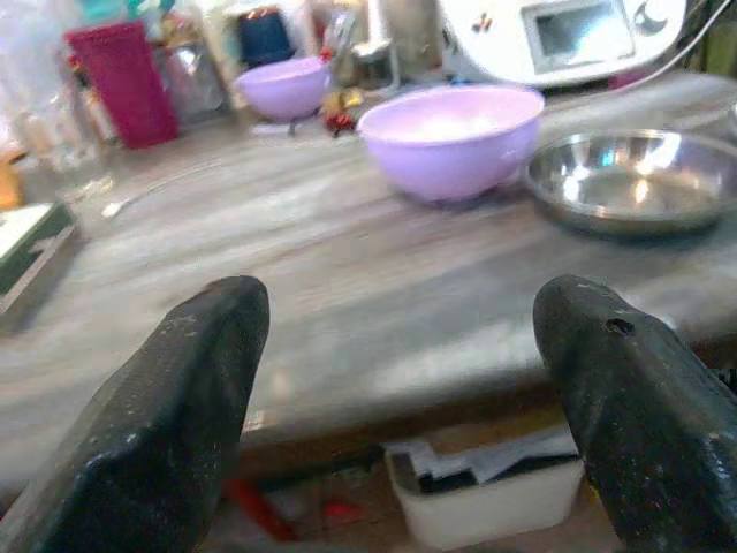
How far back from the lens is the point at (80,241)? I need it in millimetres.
Depth: 411 millimetres.

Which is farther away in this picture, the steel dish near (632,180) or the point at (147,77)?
The point at (147,77) lies farther out.

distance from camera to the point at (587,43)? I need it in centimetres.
Estimated at 54.0 centimetres.

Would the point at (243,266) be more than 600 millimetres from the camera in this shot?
nope

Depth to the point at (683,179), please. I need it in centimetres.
Looks like 30.9 centimetres.

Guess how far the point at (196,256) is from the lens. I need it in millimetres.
It's 349 millimetres away.

